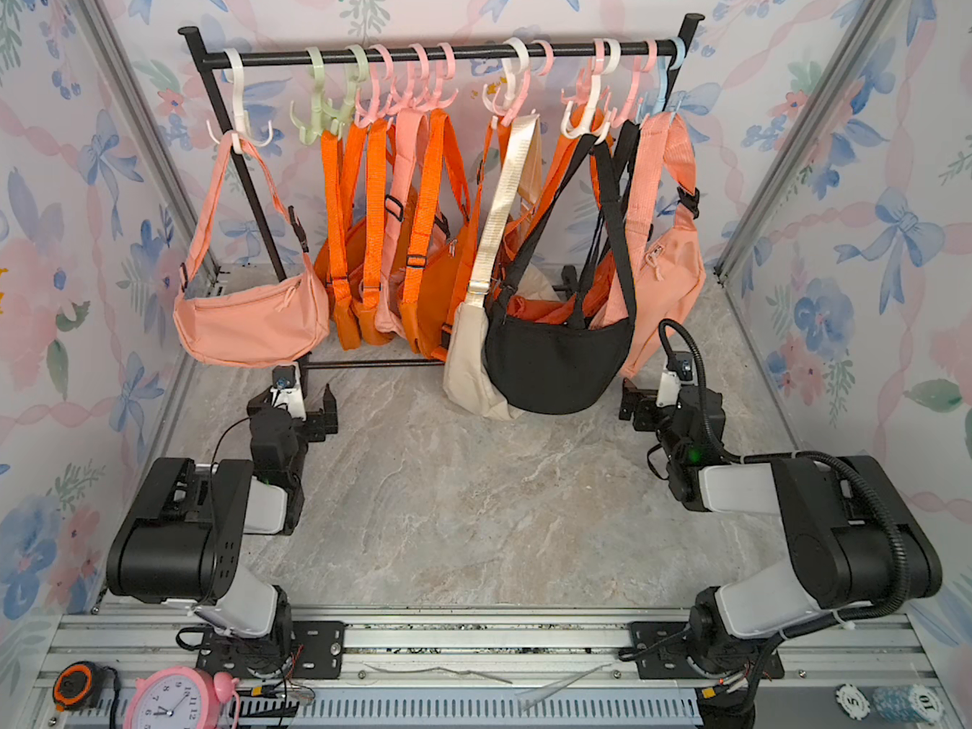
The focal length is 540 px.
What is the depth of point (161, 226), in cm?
107.7
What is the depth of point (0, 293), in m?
0.654
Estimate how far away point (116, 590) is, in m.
0.456
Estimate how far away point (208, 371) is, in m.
1.060
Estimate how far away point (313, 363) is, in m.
1.076
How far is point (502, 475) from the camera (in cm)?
92.9
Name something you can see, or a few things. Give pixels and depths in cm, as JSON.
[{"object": "black crossbody bag front", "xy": [533, 365], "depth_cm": 96.5}, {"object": "beige crossbody bag", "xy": [466, 381], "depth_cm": 91.8}, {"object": "orange bags left cluster", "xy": [396, 260], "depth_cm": 87.2}]
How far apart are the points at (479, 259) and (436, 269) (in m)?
0.199
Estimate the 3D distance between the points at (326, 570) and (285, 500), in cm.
20.1
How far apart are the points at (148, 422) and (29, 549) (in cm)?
32.9
